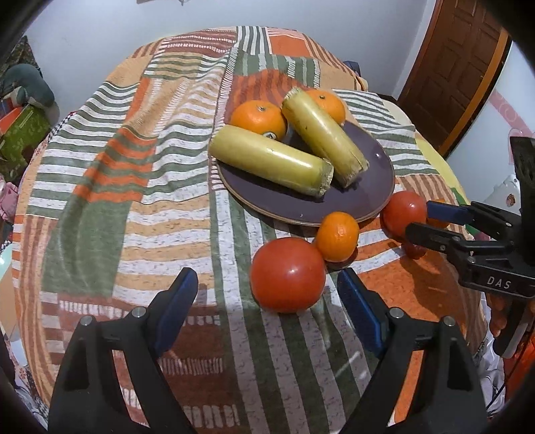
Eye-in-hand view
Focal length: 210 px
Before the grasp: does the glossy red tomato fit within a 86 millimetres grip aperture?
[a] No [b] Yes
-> b
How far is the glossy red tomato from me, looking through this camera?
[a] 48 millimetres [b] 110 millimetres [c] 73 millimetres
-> b
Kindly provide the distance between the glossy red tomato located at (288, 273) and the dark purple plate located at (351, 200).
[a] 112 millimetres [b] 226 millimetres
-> a
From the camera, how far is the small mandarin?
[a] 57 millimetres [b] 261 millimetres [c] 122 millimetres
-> c
